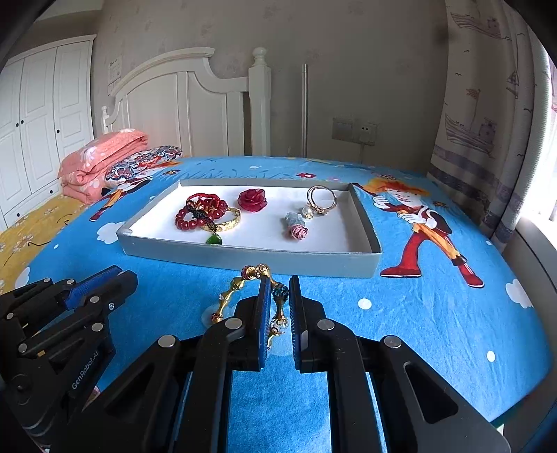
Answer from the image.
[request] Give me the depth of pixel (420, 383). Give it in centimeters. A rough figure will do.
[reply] 4cm
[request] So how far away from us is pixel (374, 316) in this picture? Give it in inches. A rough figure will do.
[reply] 6in
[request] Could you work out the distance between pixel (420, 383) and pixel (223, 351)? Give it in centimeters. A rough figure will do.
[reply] 7cm
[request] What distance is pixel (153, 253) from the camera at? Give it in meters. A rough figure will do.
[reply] 0.21m
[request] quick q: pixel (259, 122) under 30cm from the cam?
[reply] no
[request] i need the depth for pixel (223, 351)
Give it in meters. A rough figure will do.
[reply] 0.06m
